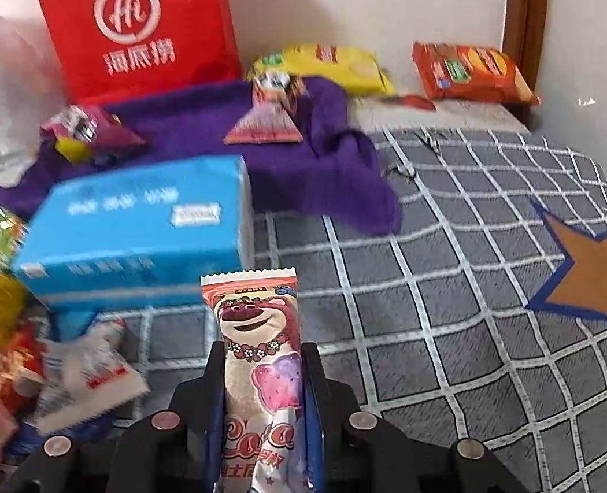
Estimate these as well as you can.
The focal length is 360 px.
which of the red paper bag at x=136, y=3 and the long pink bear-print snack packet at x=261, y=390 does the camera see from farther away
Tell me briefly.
It's the red paper bag.
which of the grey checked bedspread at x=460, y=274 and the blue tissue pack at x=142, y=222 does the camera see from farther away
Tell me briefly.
It's the grey checked bedspread.
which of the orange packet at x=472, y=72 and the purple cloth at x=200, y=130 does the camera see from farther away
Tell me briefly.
It's the orange packet.
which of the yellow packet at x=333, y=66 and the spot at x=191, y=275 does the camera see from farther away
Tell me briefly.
It's the yellow packet at x=333, y=66.
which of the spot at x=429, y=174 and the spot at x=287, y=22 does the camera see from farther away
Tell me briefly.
It's the spot at x=287, y=22.
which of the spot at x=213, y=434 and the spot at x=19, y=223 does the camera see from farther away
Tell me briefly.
It's the spot at x=19, y=223.
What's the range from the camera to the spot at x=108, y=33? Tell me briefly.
About 33.0 centimetres.
